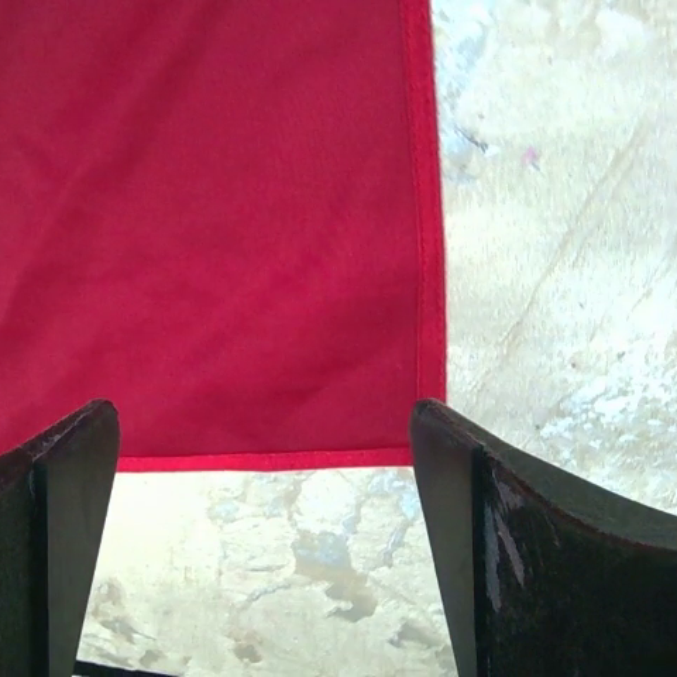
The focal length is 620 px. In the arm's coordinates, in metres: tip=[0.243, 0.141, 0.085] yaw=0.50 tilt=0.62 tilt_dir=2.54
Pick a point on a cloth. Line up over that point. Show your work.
Cloth: pixel (27, 208)
Going straight down, the gripper lands at: (333, 320)
Error right in the image ≈ -0.120 m
Error up in the image ≈ 0.036 m
Image right, in the arm's axes = (cos(yaw), sin(yaw)) = (cos(0.50), sin(0.50)) = (0.878, 0.479)
Image up, in the arm's axes = (-sin(yaw), cos(yaw)) = (-0.479, 0.878)
Move = error right * image right + error up * image up = -0.120 * (0.878, 0.479) + 0.036 * (-0.479, 0.878) = (-0.123, -0.026) m
New position = tip + move = (0.243, 0.141) + (-0.123, -0.026) = (0.120, 0.115) m
Distance to move = sqrt((-0.123)^2 + (-0.026)^2) = 0.126 m
Lined up already (within 0.02 m)? 0.126 >= 0.02, so no
